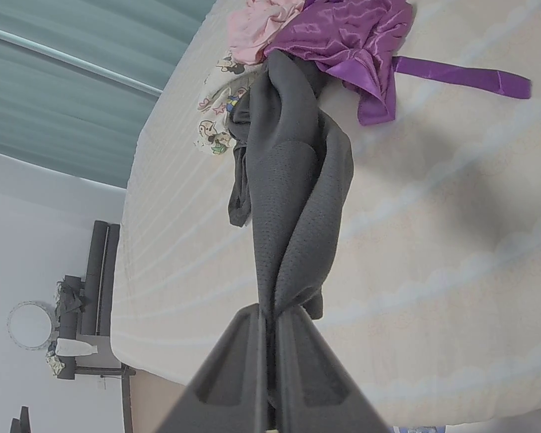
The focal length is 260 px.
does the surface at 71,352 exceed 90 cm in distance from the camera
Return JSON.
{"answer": true}

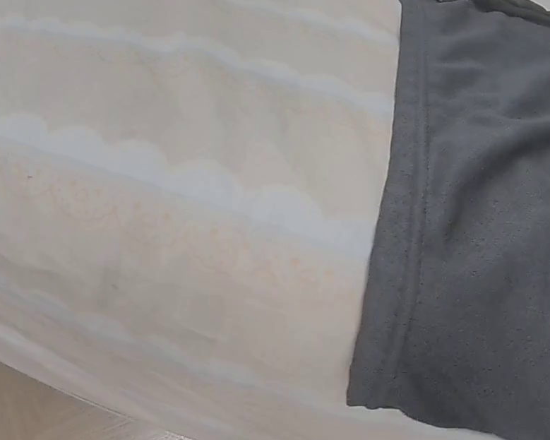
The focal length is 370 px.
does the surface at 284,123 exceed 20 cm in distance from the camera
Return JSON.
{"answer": false}

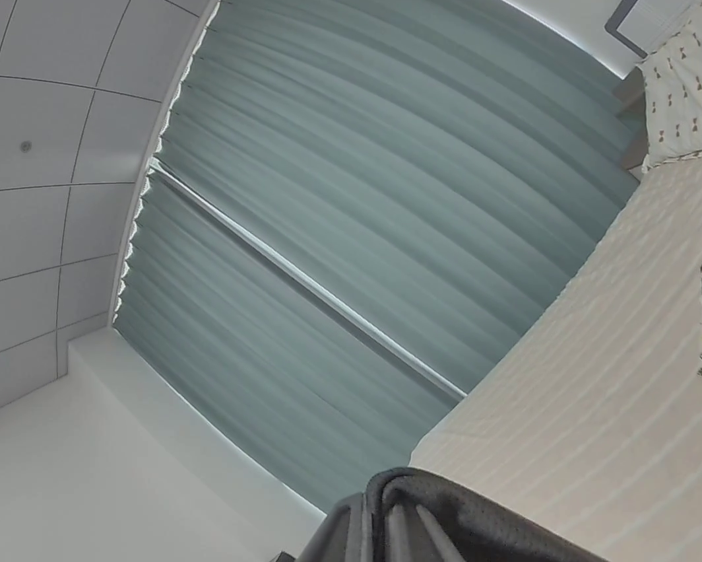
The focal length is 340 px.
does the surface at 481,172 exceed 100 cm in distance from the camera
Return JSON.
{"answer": true}

